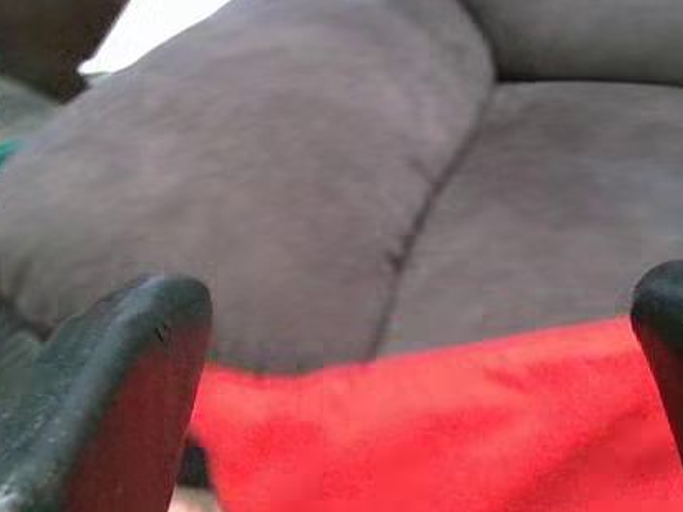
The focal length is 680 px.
What's the straight distance from the point at column 217, row 201 over to the point at column 242, row 35?
(A) 18 cm
(B) 38 cm
(C) 9 cm

A

need distance the point at column 405, row 244 to the point at column 227, row 198
(A) 13 cm
(B) 22 cm

A

distance from camera to the point at column 242, row 35?
(A) 128 cm
(B) 52 cm
(C) 82 cm
(D) 34 cm

B

